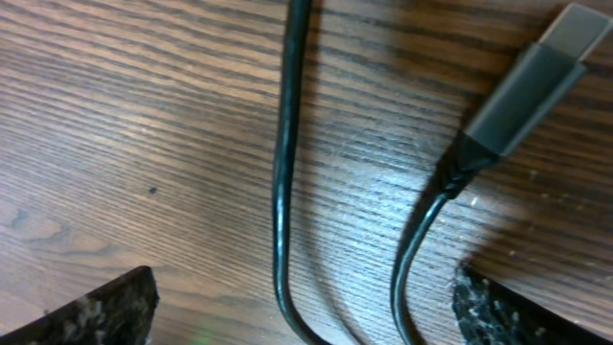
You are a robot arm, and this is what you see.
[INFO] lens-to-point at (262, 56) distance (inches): 3
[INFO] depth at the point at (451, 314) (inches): 4
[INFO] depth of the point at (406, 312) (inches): 4
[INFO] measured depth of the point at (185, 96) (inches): 4
